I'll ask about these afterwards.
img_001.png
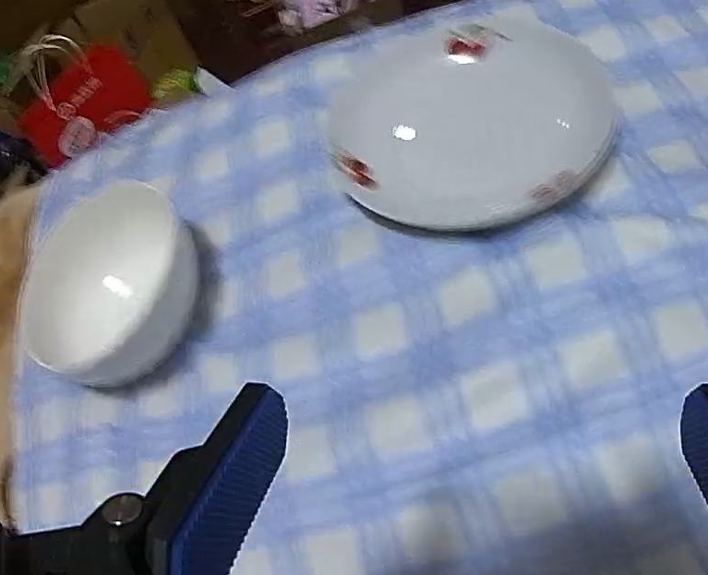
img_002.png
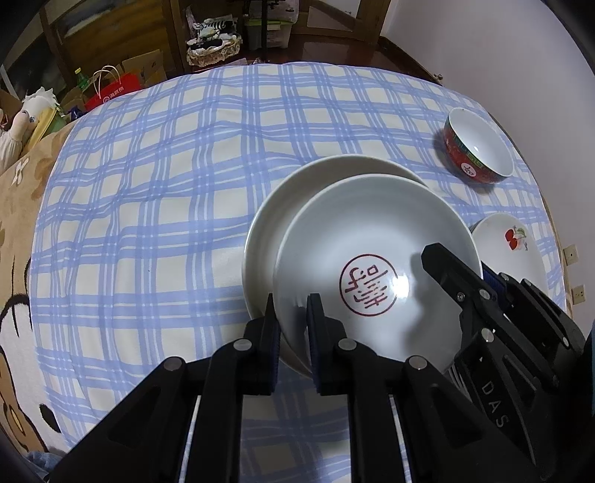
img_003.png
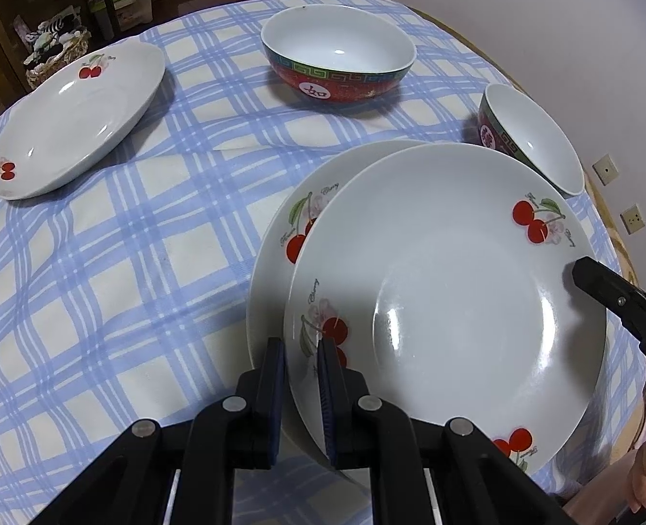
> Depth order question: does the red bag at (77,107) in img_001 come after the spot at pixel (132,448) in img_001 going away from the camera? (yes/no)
Yes.
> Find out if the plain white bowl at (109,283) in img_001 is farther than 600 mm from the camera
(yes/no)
No.
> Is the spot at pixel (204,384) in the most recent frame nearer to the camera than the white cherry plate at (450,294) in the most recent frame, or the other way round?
The spot at pixel (204,384) in the most recent frame.
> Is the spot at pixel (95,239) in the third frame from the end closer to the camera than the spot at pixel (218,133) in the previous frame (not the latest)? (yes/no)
No.
